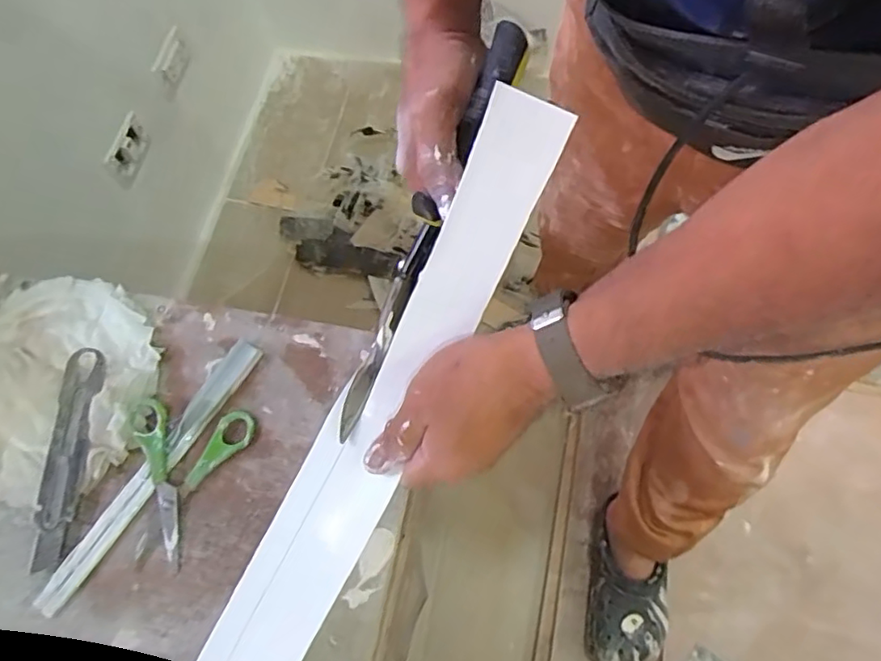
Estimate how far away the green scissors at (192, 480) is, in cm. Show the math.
Edges: (166, 411), (166, 559)
Actual size across the view: about 10.7 cm
Size in the image = 559 - 411 = 148 px
Focal length: about 610 px
Distance from the camera = focal length * actual size / size in the image = 610 * 10.7 / 148 = 44.1 cm
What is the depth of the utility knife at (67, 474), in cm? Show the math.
Edges: (90, 347), (42, 570)
Actual size across the view: about 16.5 cm
Size in the image = sqrt((90 - 42)^2 + (570 - 347)^2) = 228 px
Distance from the camera = focal length * actual size / size in the image = 610 * 16.5 / 228 = 44.1 cm
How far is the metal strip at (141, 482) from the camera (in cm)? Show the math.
Edges: (251, 345), (40, 612)
Actual size across the view: about 24.8 cm
Size in the image = sqrt((251 - 40)^2 + (612 - 345)^2) = 340 px
Distance from the camera = focal length * actual size / size in the image = 610 * 24.8 / 340 = 44.5 cm
